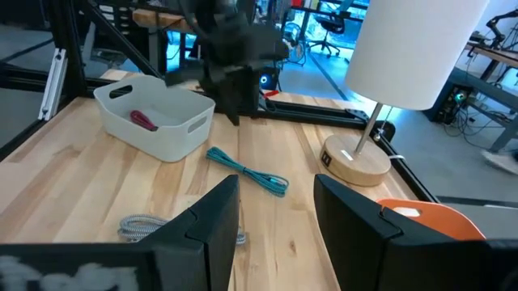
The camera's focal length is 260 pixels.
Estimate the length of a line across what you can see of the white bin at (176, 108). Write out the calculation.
True size ≈ 22.4 cm
Edge pixels: (93, 93), (207, 137)
Size in the image = √((207 - 93)² + (137 - 93)²) = 122 px
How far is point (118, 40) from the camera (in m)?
0.547
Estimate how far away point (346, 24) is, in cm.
424.5
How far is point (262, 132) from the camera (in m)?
0.615
